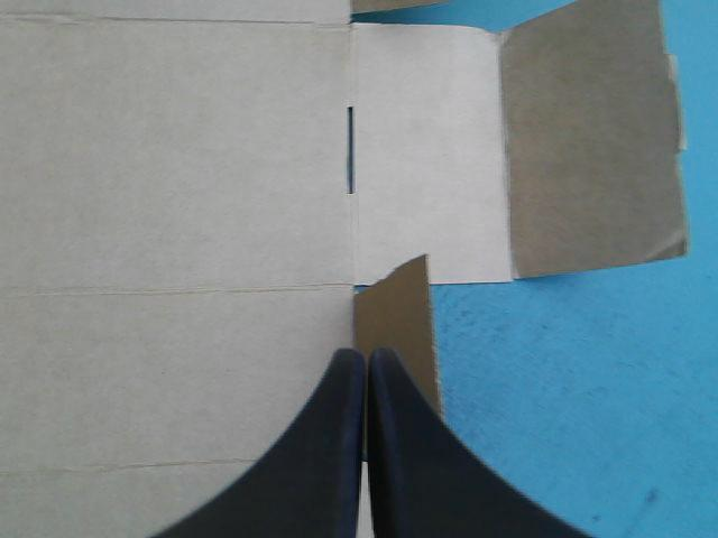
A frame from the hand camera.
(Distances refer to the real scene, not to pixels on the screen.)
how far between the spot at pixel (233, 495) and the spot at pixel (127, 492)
That's roughly 0.289 m.
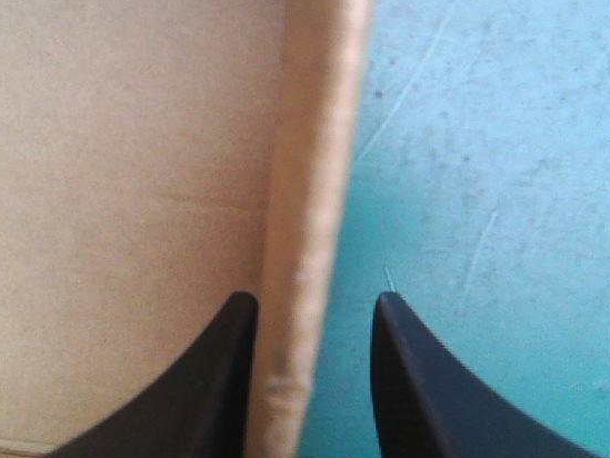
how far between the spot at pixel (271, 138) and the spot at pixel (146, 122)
That's roughly 0.034 m.
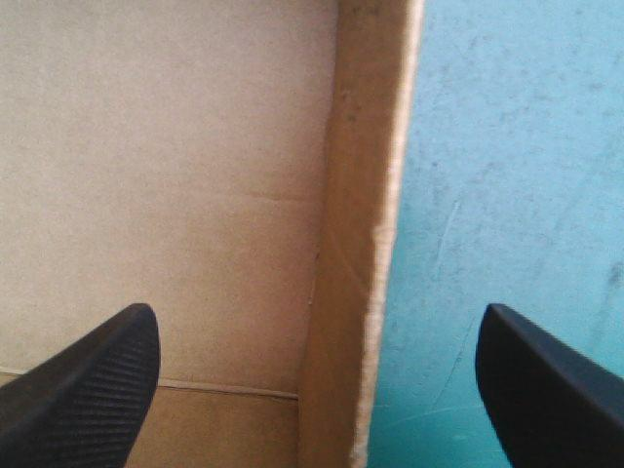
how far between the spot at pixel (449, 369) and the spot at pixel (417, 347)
That's roughly 0.017 m.
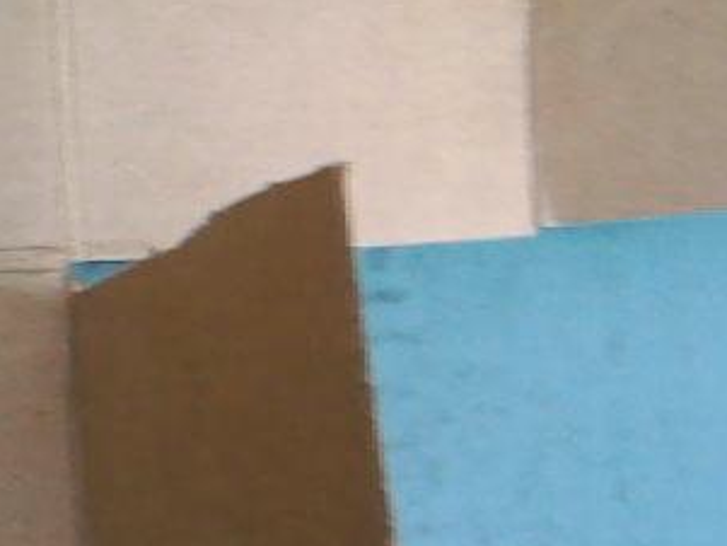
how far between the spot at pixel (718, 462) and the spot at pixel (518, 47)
That's roughly 0.111 m.
